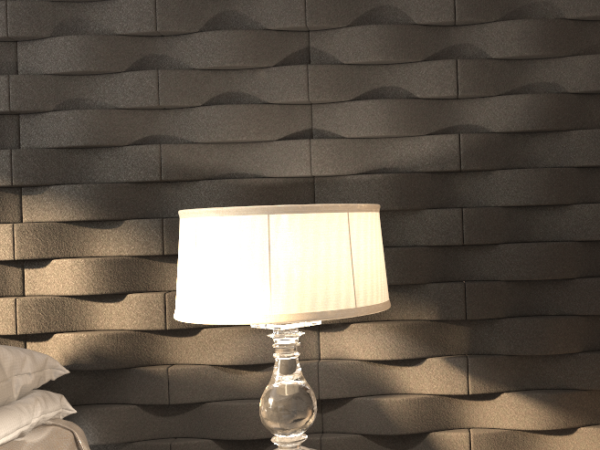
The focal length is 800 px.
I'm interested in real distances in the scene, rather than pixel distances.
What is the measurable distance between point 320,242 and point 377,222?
7.4 inches

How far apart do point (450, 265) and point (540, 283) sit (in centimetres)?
25

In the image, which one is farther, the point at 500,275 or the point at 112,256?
the point at 112,256

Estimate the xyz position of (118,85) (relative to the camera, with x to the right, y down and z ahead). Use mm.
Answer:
(-482, -378, 2271)

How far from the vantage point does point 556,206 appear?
2083mm

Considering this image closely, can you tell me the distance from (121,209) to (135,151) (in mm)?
159

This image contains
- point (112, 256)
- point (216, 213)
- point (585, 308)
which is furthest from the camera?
point (112, 256)

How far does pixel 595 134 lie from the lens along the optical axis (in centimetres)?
204

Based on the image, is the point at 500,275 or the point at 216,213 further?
the point at 500,275

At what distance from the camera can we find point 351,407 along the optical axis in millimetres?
2171

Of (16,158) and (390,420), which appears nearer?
(390,420)

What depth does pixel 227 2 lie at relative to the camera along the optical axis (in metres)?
2.24

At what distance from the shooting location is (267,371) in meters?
2.21

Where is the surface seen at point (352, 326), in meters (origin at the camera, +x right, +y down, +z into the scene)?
(0.14, 0.27, 2.17)

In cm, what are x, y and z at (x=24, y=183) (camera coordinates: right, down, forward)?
(-73, -11, 229)

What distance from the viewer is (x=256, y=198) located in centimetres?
219

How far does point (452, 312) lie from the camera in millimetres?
2105

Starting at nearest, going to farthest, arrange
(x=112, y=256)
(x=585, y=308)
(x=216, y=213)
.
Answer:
(x=216, y=213)
(x=585, y=308)
(x=112, y=256)

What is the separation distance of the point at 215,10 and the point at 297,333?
0.96 metres

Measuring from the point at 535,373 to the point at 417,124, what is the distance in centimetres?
74

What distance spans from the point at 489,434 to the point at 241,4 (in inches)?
52.6

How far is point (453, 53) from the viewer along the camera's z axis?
2140 millimetres

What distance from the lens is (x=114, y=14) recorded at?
2273mm
